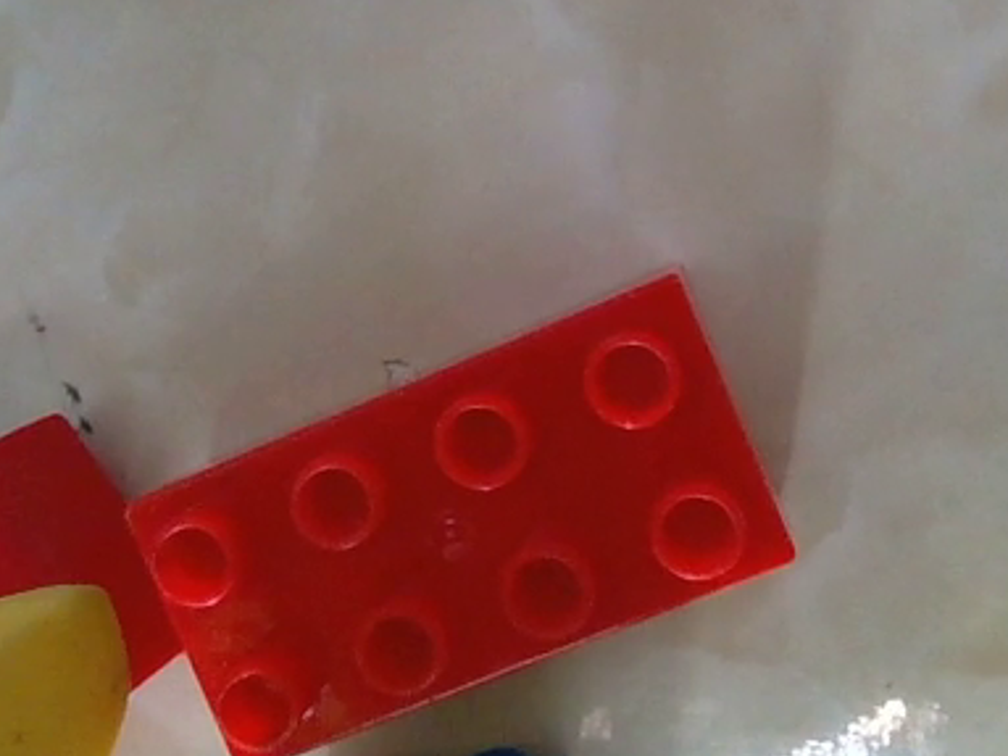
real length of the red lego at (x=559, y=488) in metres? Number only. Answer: 0.061
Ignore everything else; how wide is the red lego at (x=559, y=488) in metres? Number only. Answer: 0.030
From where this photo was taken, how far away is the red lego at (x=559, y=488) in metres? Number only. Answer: 0.102
